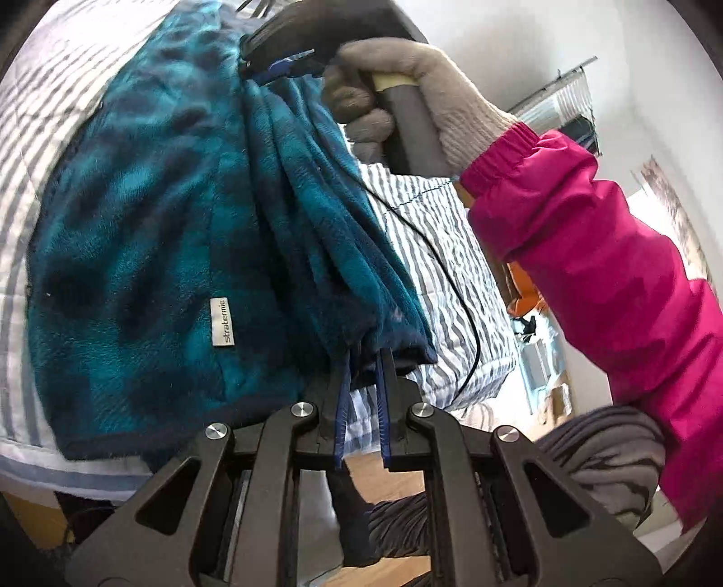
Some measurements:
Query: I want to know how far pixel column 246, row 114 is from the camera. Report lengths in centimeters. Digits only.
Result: 17.8
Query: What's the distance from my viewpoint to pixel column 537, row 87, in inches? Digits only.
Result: 53.8
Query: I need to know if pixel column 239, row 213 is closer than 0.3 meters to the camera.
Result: Yes
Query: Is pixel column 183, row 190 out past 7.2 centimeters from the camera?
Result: Yes
